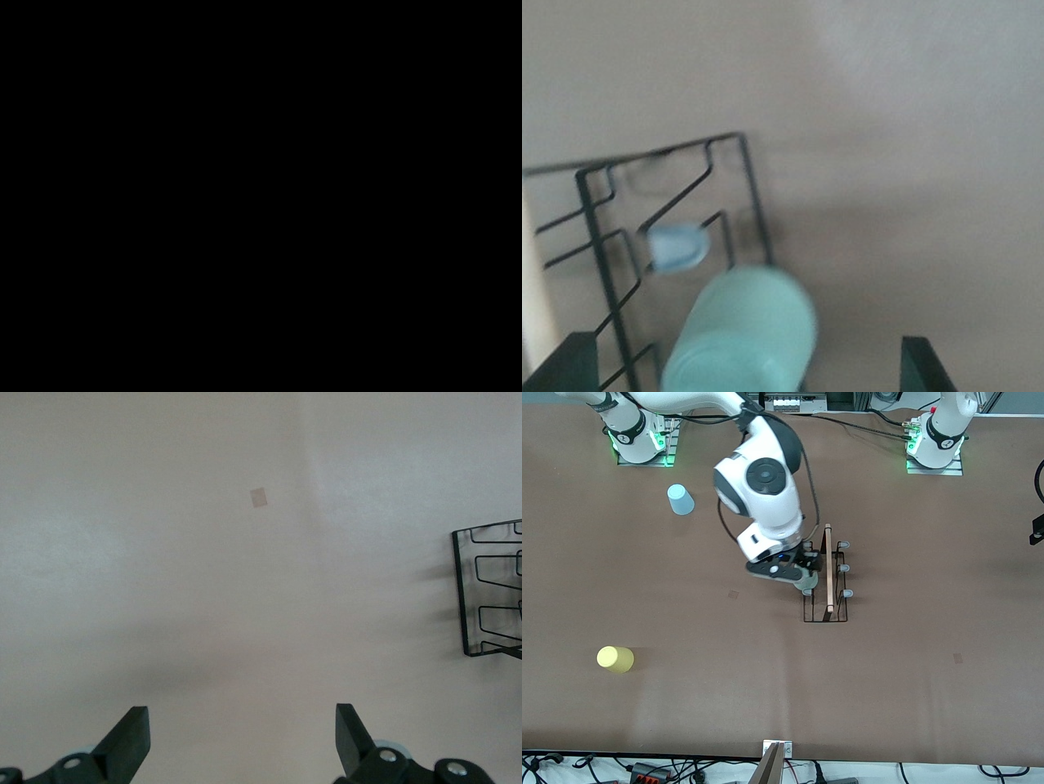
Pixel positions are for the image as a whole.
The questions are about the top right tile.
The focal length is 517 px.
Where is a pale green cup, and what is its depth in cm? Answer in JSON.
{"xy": [738, 362], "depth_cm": 21.9}
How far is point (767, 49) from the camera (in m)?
0.36
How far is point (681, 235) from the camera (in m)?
0.23
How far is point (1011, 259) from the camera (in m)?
0.35
